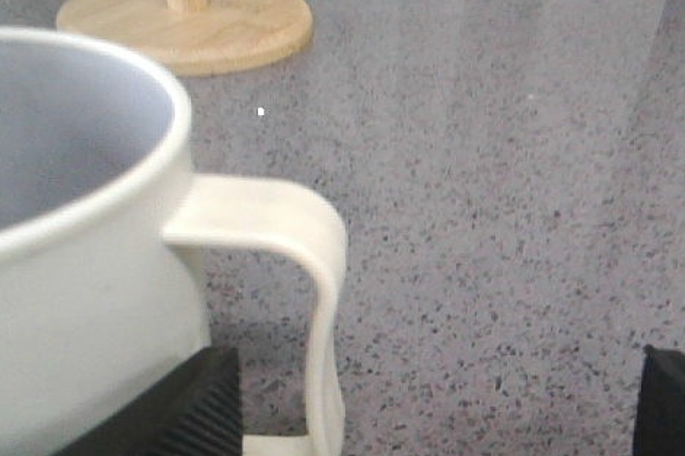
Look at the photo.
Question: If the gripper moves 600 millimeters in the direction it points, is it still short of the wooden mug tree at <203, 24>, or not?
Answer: nope

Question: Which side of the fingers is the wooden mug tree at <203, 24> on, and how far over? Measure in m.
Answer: left 0.130 meters

